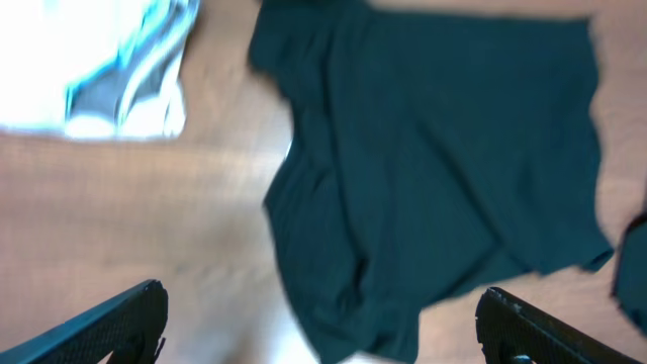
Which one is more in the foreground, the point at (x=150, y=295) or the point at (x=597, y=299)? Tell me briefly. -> Should be the point at (x=150, y=295).
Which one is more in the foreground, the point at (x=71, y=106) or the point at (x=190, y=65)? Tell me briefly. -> Should be the point at (x=71, y=106).
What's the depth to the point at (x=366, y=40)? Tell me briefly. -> 508 millimetres or so.
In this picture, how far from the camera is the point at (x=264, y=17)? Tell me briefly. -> Roughly 491 millimetres.
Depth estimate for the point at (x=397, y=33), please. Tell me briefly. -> Depth: 519 millimetres.
